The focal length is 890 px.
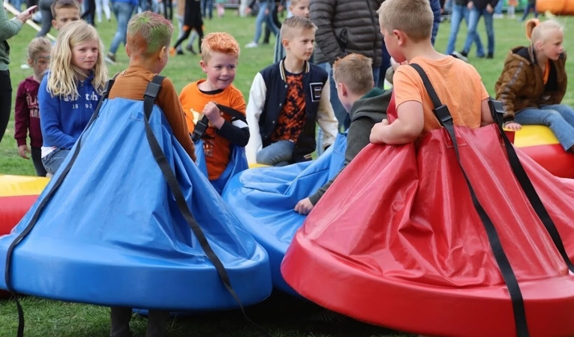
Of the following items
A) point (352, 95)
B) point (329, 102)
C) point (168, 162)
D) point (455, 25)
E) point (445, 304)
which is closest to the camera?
point (445, 304)

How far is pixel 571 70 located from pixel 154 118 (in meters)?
12.9

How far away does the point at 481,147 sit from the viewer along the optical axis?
3.85 meters

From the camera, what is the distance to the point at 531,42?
6750 mm

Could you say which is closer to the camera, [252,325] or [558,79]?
[252,325]

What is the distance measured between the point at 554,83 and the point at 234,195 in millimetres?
3189

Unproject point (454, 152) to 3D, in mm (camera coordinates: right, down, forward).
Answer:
(713, -69, 3793)

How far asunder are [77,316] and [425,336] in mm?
2109

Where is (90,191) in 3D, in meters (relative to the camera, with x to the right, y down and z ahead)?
(-0.87, 0.10, 3.96)

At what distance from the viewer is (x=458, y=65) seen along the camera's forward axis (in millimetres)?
3987

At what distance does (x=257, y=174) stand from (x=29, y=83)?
2.29 meters

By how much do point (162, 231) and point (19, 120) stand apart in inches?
130

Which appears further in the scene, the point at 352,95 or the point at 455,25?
the point at 455,25

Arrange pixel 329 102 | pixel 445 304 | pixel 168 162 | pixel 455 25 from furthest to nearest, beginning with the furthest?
pixel 455 25 > pixel 329 102 > pixel 168 162 > pixel 445 304

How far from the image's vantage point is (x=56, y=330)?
4.78 m

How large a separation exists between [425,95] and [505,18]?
25308mm

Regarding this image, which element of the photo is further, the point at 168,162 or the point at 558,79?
the point at 558,79

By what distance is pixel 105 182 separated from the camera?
3.97 meters

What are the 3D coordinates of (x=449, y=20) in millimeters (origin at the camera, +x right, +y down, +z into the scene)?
(4980, -4537, 27346)

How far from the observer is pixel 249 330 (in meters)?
4.83

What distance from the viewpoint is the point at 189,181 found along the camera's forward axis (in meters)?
4.10

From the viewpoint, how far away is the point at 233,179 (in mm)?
5288

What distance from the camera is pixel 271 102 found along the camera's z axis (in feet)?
20.3
